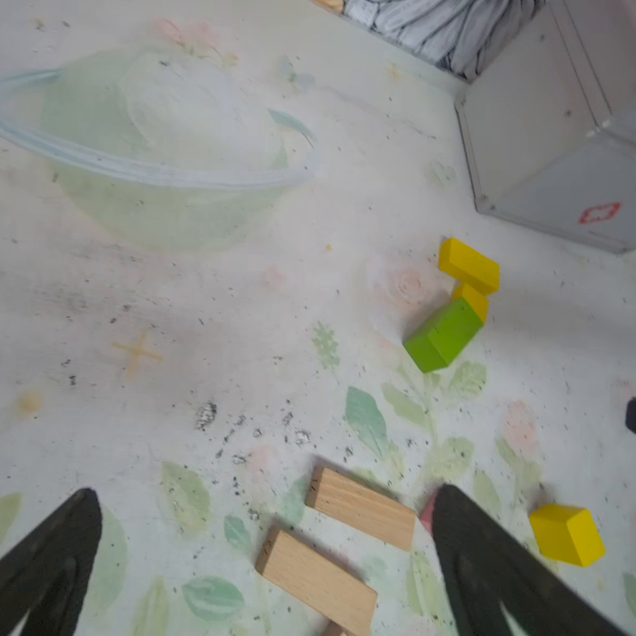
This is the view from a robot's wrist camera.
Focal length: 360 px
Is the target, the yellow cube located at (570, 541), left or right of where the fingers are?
right

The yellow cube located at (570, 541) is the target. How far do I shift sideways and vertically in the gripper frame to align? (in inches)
9.0in to the right, 7.1in down

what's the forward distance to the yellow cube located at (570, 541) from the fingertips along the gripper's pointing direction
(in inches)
4.0in

